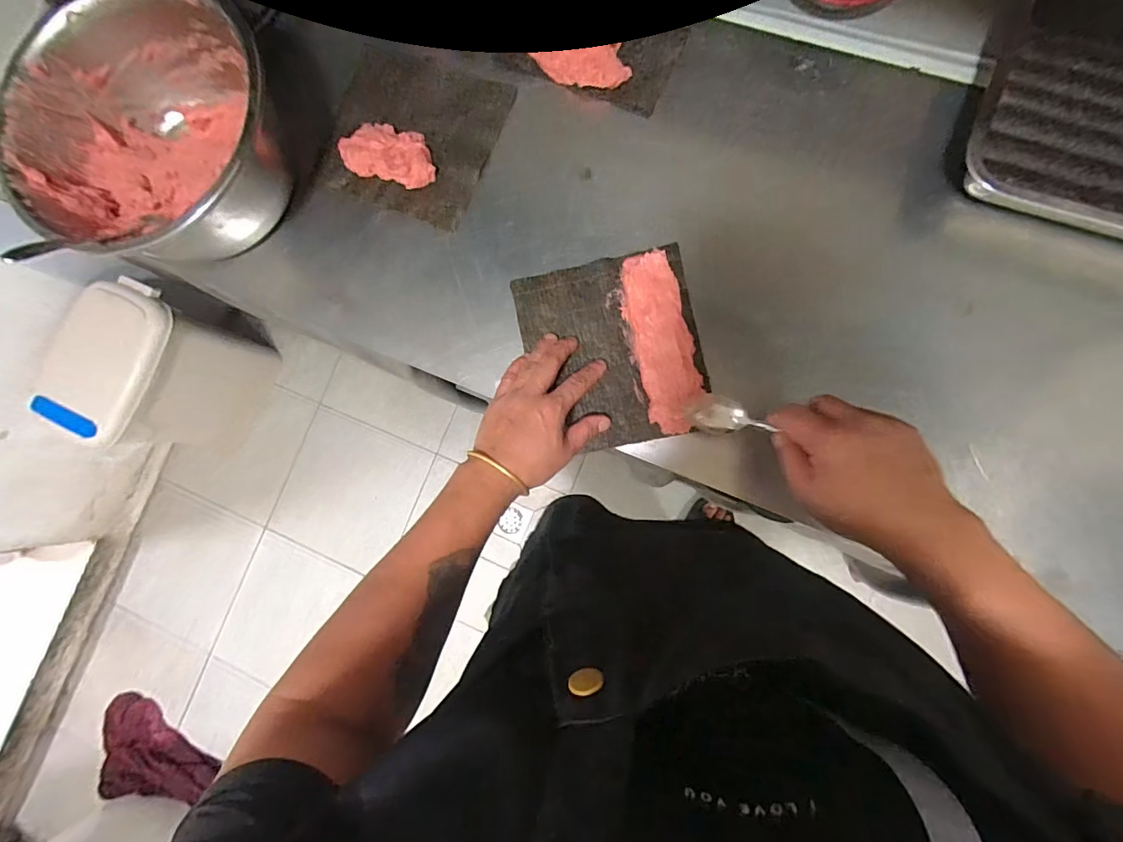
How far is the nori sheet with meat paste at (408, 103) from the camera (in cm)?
55.3
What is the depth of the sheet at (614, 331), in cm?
50.4
